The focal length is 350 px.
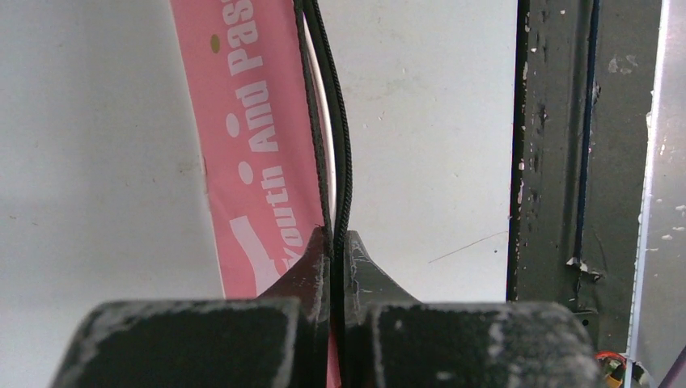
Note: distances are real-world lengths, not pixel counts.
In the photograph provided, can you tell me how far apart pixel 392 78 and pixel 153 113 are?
0.599 ft

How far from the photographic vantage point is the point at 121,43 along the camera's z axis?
24.6cm

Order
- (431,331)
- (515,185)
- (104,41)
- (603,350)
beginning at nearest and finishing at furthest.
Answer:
(431,331), (104,41), (515,185), (603,350)

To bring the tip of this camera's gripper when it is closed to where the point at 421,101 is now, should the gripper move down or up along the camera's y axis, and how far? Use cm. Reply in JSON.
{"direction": "up", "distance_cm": 9.3}

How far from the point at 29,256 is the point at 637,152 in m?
0.502

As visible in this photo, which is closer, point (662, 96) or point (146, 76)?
point (146, 76)

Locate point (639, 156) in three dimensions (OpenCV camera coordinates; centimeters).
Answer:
(26.1, -3.4, 30.5)

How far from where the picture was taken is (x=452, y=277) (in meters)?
0.301

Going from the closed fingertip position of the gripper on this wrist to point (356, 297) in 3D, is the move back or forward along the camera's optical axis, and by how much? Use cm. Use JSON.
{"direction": "back", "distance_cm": 7.1}

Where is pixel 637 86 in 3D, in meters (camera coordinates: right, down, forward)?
(0.251, -0.093, 0.297)

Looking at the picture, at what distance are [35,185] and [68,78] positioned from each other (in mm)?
81

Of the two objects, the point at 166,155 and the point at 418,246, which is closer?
the point at 166,155

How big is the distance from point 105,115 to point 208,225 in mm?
107

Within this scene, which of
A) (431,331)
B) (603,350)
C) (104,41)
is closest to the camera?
(431,331)

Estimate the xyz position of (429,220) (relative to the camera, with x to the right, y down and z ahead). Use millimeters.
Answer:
(70, 21, 292)

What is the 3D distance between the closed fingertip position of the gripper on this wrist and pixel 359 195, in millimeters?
134

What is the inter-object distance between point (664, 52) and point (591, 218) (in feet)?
0.504

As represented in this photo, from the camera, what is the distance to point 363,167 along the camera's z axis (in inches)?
11.00

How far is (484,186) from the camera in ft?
0.967

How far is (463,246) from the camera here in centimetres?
29.9

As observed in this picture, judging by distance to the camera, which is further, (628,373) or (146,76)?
(628,373)

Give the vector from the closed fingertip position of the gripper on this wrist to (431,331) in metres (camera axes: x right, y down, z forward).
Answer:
(0.011, -0.005, -0.117)

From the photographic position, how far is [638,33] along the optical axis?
0.954 ft

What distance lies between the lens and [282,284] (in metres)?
0.087

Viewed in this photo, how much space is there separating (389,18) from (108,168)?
0.240 metres

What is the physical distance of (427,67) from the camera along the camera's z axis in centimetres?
27.6

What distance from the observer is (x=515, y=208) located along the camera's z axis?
301 mm
